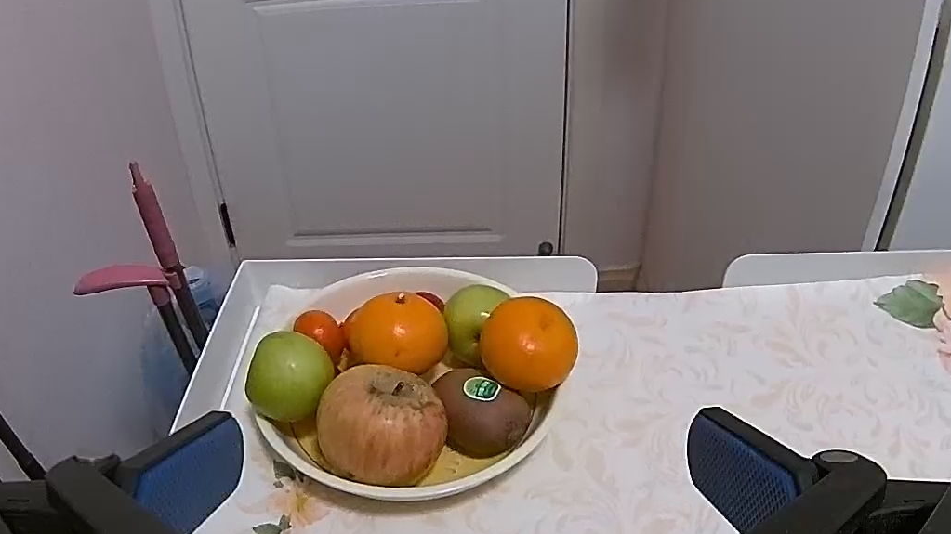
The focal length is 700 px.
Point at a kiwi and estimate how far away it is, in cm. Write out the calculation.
Position in the image: (486, 418)
Endpoints: (433, 388), (519, 440)
Apparent span = sqrt((519 - 433)^2 + (440 - 388)^2) = 100 px
True span: about 5.9 cm
Distance from the camera = focal length * true span / apparent span = 700 * 5.9 / 100 = 41.3 cm
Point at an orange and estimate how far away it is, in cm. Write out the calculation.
Position in the image: (528, 343)
Endpoints: (485, 323), (572, 366)
Apparent span = sqrt((572 - 485)^2 + (366 - 323)^2) = 97 px
True span: about 5.8 cm
Distance from the camera = focal length * true span / apparent span = 700 * 5.8 / 97 = 41.9 cm
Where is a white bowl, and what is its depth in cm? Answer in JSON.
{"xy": [502, 464], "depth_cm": 36.6}
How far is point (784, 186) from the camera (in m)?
0.778
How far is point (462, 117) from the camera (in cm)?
138.0
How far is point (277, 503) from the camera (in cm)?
38.1
